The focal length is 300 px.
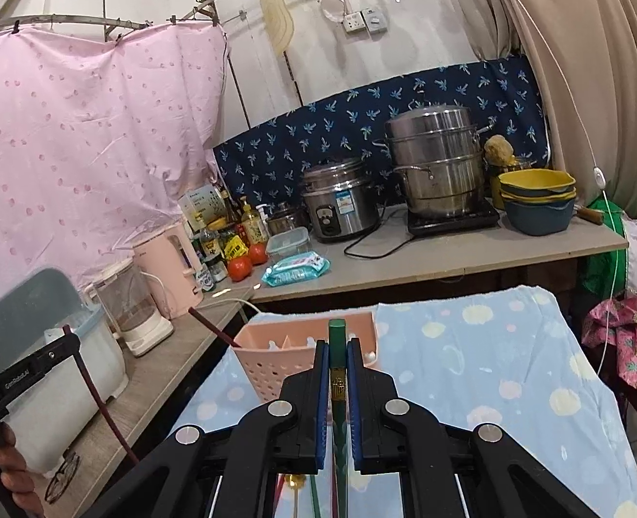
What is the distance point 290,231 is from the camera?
1.107 m

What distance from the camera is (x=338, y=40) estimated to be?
1.070 metres

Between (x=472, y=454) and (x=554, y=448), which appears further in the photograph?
(x=554, y=448)

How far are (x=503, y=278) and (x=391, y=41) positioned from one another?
3.474 ft

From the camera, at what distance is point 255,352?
36.1 centimetres

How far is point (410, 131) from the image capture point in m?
0.753

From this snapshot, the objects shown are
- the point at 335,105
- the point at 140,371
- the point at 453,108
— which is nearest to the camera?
the point at 140,371

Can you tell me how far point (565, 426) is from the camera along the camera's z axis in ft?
0.756

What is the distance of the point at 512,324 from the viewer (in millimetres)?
443

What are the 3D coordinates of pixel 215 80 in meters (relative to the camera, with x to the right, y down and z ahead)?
(-0.506, -0.862, 1.203)

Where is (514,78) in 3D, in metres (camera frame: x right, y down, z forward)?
(0.723, -0.707, 0.803)

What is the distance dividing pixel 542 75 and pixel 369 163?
80.7cm

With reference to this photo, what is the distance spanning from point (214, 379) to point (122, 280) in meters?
0.366

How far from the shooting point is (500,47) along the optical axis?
79.6 centimetres

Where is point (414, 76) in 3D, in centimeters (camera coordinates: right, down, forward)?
(35.4, -71.3, 96.1)

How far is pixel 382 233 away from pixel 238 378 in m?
0.674

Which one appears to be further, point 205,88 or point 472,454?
point 205,88

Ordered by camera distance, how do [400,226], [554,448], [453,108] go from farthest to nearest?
[400,226] > [453,108] > [554,448]

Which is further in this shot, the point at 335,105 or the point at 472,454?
the point at 335,105

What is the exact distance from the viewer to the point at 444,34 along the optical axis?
0.932 metres

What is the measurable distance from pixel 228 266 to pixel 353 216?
0.461 m

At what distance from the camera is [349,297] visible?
0.755m

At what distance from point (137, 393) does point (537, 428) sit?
701 millimetres
